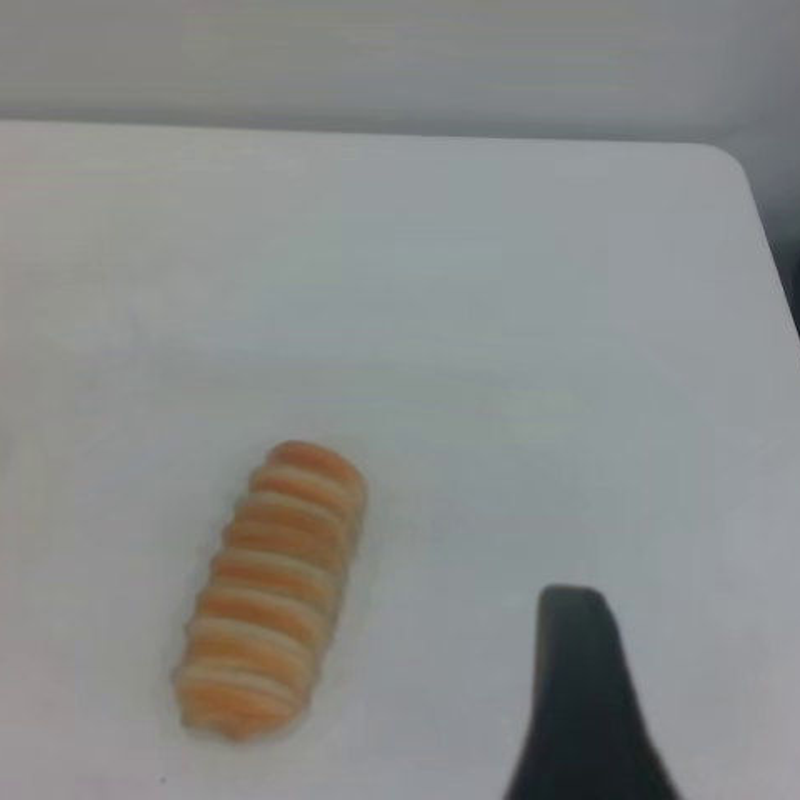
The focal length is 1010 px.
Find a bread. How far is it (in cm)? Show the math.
Location: (259, 629)
Endpoints: (224, 734), (320, 446)
Apparent size = sqrt((320 - 224)**2 + (734 - 446)**2) = 304 px
True size ~ 14.2 cm
Distance = focal length * true size / apparent size = 1010 * 14.2 / 304 = 47.2 cm
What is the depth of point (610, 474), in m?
0.552
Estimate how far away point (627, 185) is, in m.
0.678
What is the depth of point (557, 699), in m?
0.097
